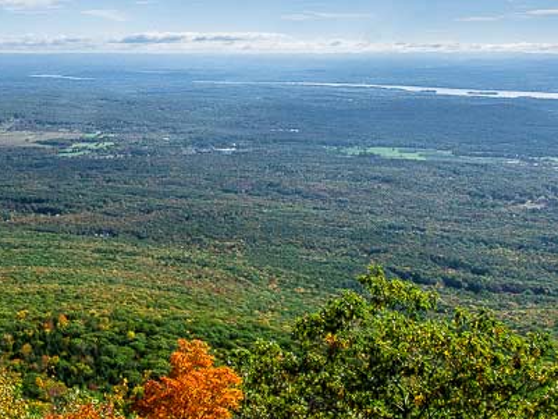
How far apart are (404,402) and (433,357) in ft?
3.96

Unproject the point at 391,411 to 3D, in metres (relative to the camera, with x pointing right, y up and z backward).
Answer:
(1.92, -3.87, -13.58)

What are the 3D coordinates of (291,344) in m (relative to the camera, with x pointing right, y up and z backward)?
(0.03, -7.93, -39.16)

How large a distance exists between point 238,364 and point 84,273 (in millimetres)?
58045

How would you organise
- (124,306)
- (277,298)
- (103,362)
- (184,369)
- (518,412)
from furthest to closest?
(277,298) > (124,306) > (103,362) > (184,369) > (518,412)

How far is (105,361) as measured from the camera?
120ft

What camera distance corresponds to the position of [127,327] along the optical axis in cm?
4287

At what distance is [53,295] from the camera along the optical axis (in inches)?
2016

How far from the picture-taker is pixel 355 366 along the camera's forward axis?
14708 mm

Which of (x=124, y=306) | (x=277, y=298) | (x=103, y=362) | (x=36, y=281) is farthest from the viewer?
(x=277, y=298)

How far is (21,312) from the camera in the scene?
42.6 meters

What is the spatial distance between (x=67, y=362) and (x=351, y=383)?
26.5 m

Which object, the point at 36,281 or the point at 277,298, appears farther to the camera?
the point at 277,298

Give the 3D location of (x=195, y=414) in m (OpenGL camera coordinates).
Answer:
(-2.16, -4.59, -14.51)

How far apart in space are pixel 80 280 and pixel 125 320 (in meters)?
22.5

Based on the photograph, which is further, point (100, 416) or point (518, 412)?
point (100, 416)

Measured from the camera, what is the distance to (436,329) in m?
14.8

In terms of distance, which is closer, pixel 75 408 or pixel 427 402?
pixel 427 402

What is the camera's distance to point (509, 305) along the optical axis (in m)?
88.9

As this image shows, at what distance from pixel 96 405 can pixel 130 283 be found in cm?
4783

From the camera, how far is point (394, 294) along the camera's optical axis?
15.1 metres

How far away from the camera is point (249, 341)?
42082mm

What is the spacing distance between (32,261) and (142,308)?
33196mm
